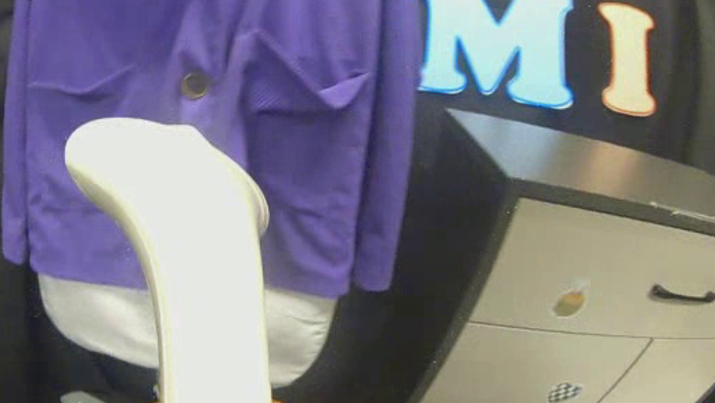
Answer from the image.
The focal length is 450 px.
Please report the distance between the lens and the purple jacket at x=203, y=43. [cm] Number only.
32.6

At what distance from the camera does the white garment steamer at x=203, y=362 appear? [cm] Number only.
10.7

Work out how far the surface at x=335, y=82 is from the camera's viewpoint. [cm] Number only.
36.2

Range to the surface at x=479, y=225? [cm] Number only.
43.0

